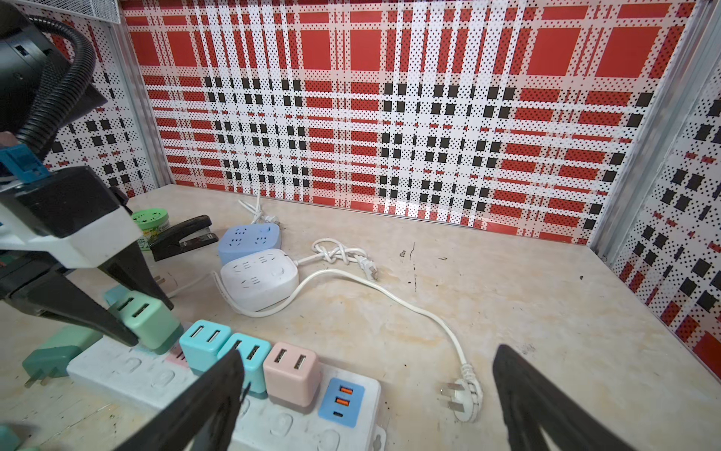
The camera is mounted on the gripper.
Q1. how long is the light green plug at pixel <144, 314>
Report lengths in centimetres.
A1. around 5.6 cm

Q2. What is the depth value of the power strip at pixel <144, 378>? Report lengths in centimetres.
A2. around 23.7 cm

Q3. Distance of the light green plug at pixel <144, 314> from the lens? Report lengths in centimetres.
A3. around 20.6 cm

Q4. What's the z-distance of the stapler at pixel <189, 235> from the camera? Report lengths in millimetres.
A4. around 464 mm

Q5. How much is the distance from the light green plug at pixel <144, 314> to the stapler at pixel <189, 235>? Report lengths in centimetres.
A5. around 29.8 cm

